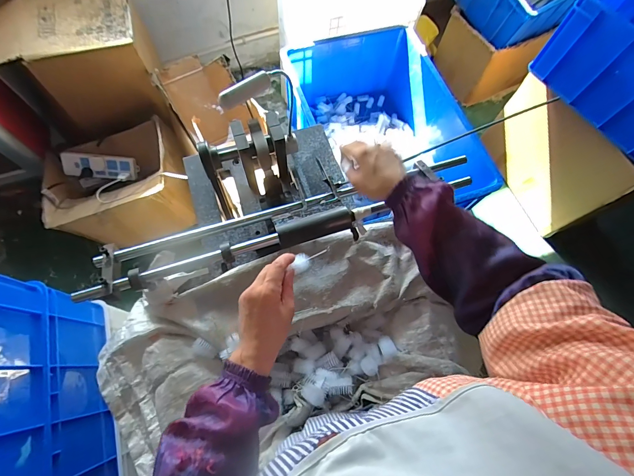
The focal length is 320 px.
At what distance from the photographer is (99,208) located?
106.2cm

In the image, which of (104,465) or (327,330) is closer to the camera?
(327,330)

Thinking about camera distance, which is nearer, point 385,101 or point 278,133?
point 278,133

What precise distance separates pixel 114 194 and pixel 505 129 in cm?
149.7

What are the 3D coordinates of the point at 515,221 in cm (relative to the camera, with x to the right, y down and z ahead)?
(91.1, -7.4, 147.9)

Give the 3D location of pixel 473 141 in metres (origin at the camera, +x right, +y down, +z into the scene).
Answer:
(0.399, -0.245, 0.819)

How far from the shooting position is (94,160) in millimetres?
1139

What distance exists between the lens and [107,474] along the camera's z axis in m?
0.82

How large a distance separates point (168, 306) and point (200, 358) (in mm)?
111

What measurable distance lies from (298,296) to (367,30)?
86.4cm

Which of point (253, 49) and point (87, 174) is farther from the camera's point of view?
point (253, 49)

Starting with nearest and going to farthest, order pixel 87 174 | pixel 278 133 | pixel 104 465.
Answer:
pixel 278 133
pixel 104 465
pixel 87 174

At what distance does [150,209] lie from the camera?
3.565ft

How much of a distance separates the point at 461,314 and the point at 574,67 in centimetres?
88.5

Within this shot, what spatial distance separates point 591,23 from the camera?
782mm

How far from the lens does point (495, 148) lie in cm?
136.5

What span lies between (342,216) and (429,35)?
141.5 cm

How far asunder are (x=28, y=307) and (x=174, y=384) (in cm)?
43.7

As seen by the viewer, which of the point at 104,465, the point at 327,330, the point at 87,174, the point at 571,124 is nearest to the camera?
the point at 327,330

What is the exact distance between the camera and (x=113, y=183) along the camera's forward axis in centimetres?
116.6

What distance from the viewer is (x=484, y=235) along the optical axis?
0.38 meters

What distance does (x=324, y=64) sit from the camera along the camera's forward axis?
102.4cm

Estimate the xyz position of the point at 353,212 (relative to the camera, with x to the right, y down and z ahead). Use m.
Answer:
(0.060, -0.042, 0.526)
